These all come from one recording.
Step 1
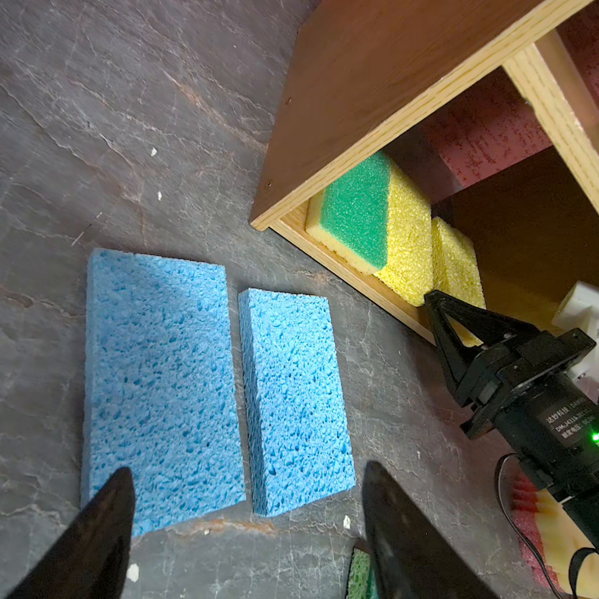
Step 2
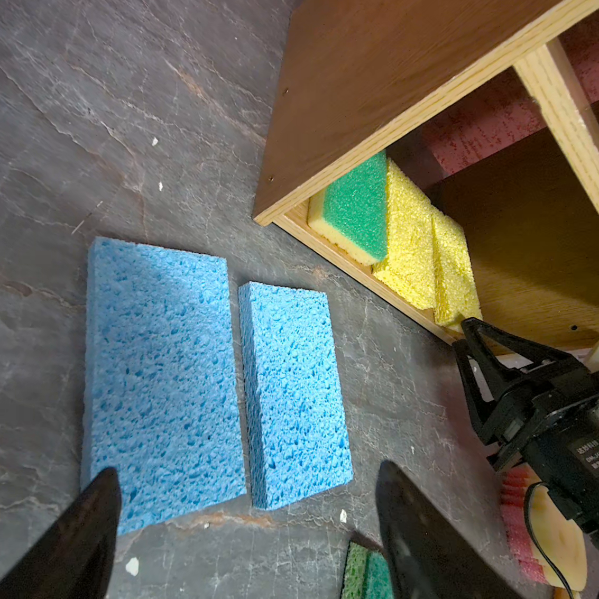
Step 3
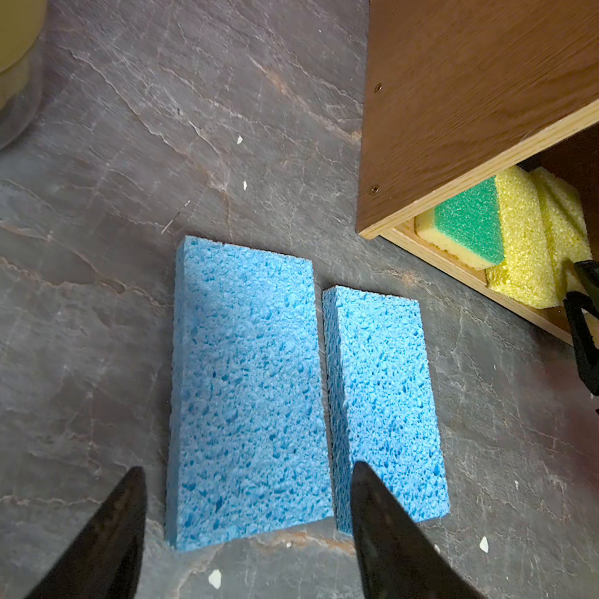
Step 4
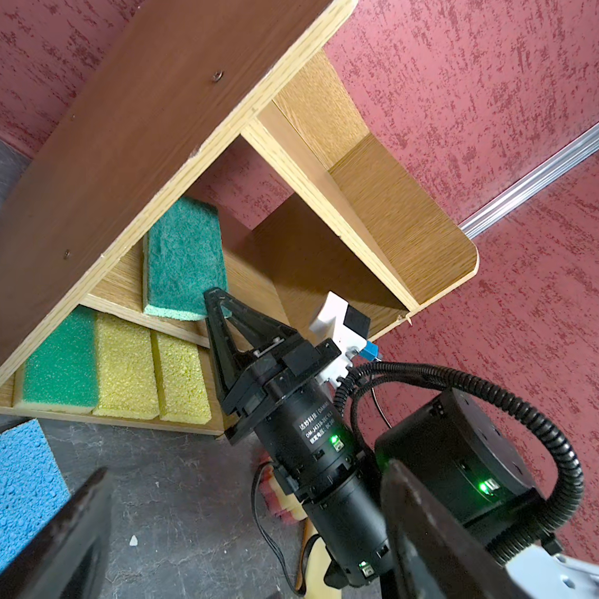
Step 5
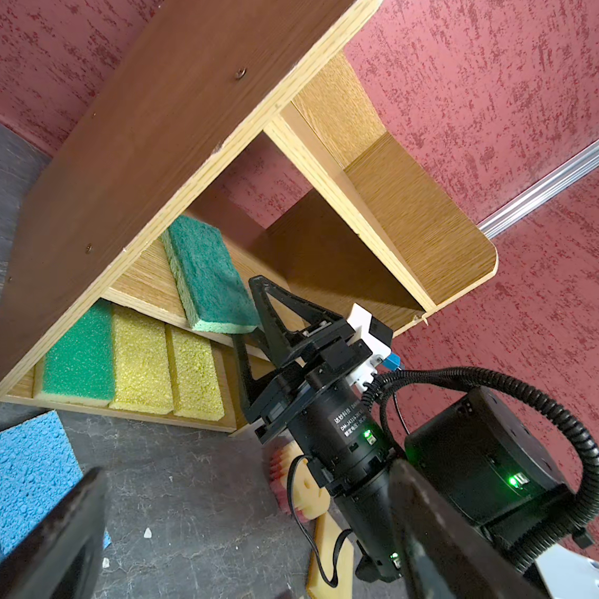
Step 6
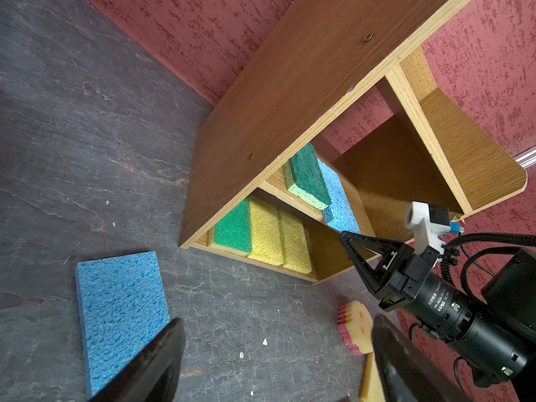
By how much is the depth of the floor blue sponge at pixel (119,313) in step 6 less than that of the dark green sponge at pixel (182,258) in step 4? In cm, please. 9.7 cm
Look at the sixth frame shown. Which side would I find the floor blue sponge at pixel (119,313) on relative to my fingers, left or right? Left
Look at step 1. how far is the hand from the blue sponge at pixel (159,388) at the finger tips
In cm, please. 9.0 cm
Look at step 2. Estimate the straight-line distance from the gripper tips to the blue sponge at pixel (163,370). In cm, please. 8.9 cm
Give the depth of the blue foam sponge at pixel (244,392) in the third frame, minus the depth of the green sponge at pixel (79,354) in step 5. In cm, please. -19.5 cm
